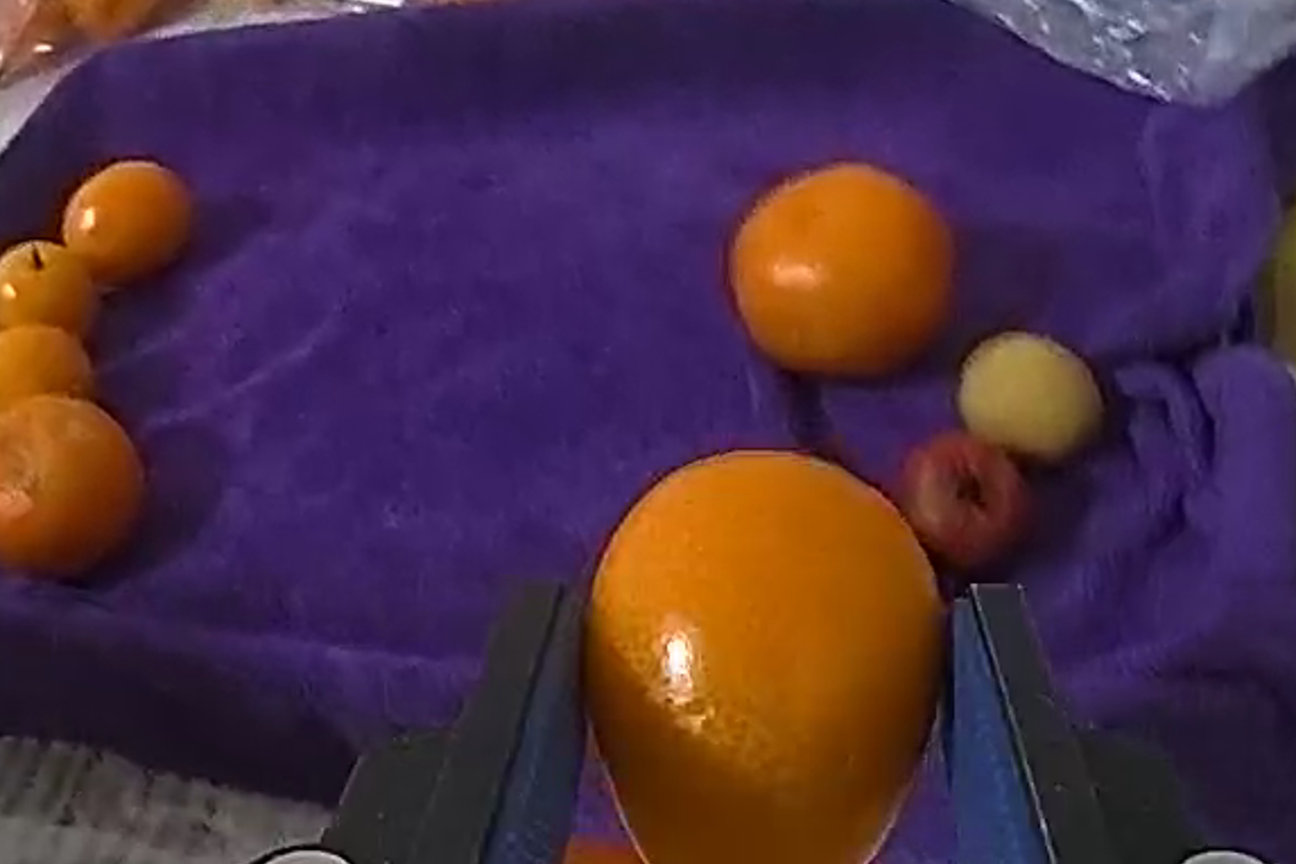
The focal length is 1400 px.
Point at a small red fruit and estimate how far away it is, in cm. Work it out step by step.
Position in the image: (957, 480)
Endpoints: (916, 450), (1011, 546)
Apparent size = √((1011 - 916)² + (546 - 450)²) = 135 px
Actual size ≈ 2.3 cm
Depth = focal length · actual size / apparent size = 1400 · 2.3 / 135 = 23.9 cm
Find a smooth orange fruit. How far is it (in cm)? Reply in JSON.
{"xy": [756, 602], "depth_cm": 11.0}
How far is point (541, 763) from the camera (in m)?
0.10
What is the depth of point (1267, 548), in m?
0.19
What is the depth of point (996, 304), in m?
0.29
